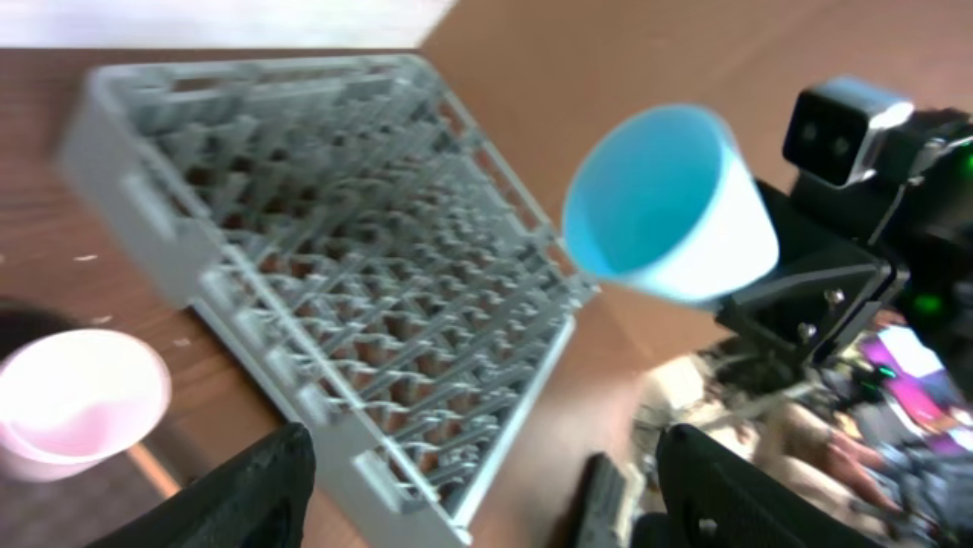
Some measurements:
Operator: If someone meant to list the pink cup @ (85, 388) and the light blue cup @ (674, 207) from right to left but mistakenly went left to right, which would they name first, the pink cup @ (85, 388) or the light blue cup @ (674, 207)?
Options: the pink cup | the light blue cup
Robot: the pink cup
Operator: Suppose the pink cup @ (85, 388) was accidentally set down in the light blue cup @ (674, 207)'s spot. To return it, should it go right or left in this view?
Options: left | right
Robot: left
